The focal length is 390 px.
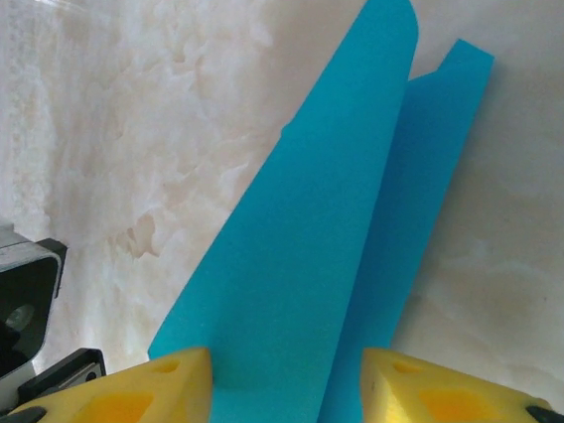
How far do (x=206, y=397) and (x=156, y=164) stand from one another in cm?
17.0

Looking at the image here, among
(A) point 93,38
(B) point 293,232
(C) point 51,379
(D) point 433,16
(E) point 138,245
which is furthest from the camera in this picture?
(A) point 93,38

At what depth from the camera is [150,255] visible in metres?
0.237

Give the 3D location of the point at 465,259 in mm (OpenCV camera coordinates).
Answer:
(50, 13, 105)

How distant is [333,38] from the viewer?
13.8 centimetres

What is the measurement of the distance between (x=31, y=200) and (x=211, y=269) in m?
0.461

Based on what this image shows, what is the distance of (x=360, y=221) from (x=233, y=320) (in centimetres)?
3.7

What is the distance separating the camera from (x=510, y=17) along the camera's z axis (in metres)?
0.097

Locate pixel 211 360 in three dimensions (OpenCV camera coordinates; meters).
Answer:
(-0.017, 0.036, 0.092)

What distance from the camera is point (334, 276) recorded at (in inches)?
3.37

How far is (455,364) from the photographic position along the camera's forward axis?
10.6 centimetres

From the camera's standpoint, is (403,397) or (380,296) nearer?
(403,397)

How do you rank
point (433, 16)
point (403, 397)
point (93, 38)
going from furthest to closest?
point (93, 38) → point (433, 16) → point (403, 397)

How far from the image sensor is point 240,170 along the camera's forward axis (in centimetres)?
17.4

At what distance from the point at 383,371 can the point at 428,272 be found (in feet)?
0.145

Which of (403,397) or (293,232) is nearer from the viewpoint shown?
(403,397)

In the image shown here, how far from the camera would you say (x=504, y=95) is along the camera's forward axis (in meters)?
0.098

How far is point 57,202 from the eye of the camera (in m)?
0.382

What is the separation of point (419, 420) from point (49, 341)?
1.478 ft

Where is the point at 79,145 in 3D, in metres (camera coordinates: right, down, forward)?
(-0.172, -0.056, 0.333)

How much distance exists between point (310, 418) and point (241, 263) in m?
0.040

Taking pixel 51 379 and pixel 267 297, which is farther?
pixel 51 379

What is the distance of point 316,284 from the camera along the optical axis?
0.087 metres
